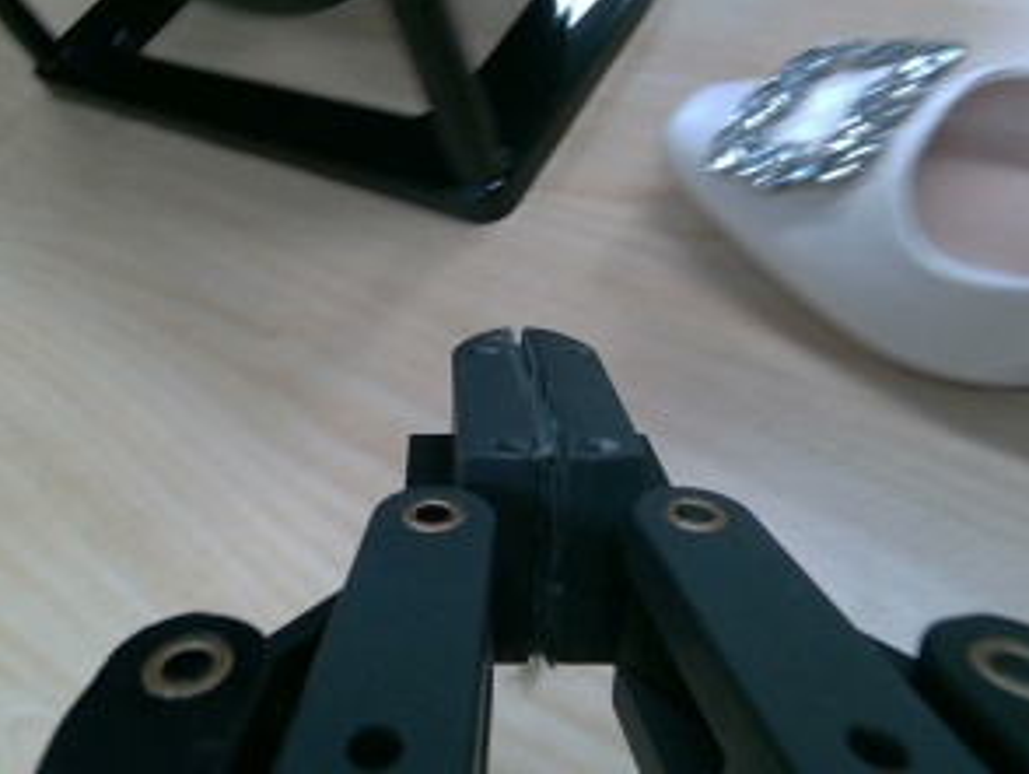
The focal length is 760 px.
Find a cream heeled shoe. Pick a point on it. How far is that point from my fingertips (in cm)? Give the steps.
Where the fingertips would meet: at (516, 397), depth ≈ 11.2 cm
Cream heeled shoe: at (967, 204), depth ≈ 18.8 cm
Forward = object depth - fingertip depth = 18.8 - 11.2 = 7.6 cm
Right of the fingertips ≈ 11.9 cm
Down from the fingertips ≈ -4.3 cm
Distance = √(forward² + right² + down²) = √(7.6² + 11.9² + (-4.3)²) = 14.8 cm
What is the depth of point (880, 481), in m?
0.172
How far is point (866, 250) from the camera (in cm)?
16.7
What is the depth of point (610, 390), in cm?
9.4
